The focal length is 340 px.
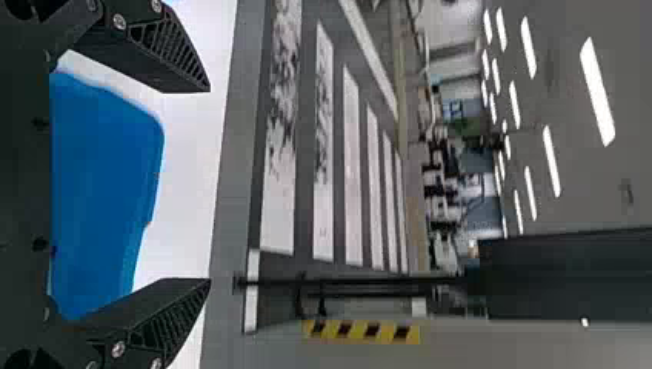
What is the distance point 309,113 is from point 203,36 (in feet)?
7.519

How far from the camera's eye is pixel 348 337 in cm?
214.6

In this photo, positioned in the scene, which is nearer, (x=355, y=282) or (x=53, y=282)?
(x=53, y=282)

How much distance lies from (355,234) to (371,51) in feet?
10.505

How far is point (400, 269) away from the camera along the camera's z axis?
5.519 metres

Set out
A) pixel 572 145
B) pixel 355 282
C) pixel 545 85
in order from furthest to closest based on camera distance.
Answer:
1. pixel 545 85
2. pixel 572 145
3. pixel 355 282

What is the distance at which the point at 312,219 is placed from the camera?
266.1 cm

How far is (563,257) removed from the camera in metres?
1.263

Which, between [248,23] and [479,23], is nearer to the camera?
[248,23]

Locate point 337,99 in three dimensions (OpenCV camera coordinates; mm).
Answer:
(74, -891, 3536)

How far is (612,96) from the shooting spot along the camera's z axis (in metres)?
3.394

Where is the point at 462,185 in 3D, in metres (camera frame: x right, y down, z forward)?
(3.114, 0.049, 7.892)

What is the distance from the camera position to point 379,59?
19.273 feet

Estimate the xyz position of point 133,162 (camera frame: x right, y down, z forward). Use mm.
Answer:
(-212, -23, 357)

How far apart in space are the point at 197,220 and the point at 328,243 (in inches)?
95.76

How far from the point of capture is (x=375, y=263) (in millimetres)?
4196

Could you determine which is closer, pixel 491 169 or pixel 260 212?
pixel 260 212

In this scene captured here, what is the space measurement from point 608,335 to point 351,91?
3254 mm

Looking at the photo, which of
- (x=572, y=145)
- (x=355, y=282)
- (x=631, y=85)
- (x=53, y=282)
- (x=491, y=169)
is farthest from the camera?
(x=491, y=169)

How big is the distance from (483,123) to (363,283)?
25.685 feet

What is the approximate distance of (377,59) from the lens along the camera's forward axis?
18.628 ft

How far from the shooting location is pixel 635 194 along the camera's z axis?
3.136 metres

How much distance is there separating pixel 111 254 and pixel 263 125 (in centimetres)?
187.0
